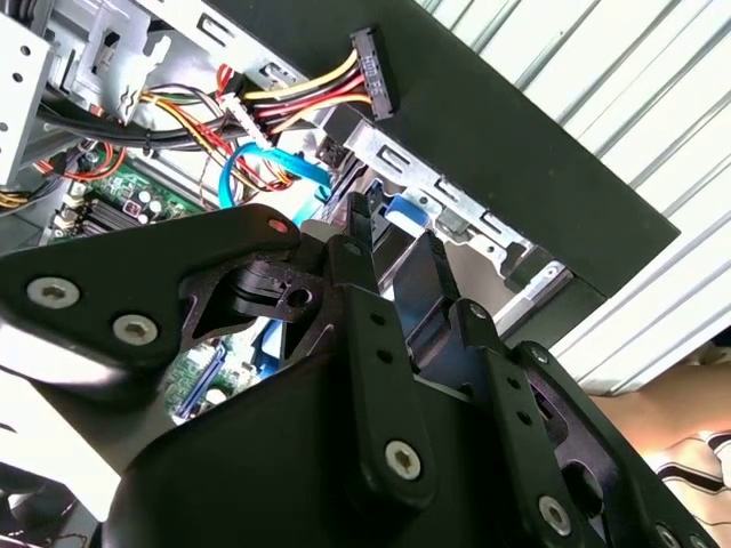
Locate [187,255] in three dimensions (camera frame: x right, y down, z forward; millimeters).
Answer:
(-34, -3, 86)

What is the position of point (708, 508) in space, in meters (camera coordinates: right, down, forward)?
(0.358, 0.246, 0.466)

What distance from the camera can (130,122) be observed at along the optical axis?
0.264m

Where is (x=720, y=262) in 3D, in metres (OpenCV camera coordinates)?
(0.291, -0.008, 0.366)

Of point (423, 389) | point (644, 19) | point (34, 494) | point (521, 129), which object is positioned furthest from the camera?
point (34, 494)

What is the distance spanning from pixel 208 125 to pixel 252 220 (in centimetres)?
18.1

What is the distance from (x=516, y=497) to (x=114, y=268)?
0.243 feet

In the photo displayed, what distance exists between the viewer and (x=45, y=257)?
70 mm

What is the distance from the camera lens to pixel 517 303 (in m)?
0.189

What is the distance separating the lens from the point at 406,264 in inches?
6.19

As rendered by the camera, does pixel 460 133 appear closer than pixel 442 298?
No

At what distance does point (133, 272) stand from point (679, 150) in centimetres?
37.4

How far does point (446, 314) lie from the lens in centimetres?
12.4

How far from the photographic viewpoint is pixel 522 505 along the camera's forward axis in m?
0.067

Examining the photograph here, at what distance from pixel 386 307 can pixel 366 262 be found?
23 mm

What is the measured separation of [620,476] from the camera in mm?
90

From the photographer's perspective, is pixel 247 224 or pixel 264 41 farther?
pixel 264 41

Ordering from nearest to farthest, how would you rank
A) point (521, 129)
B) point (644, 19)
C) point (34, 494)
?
point (521, 129) < point (644, 19) < point (34, 494)

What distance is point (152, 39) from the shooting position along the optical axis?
0.237m

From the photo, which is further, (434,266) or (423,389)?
(434,266)

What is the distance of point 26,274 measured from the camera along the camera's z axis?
6.5 cm

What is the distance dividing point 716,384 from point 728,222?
0.190 metres
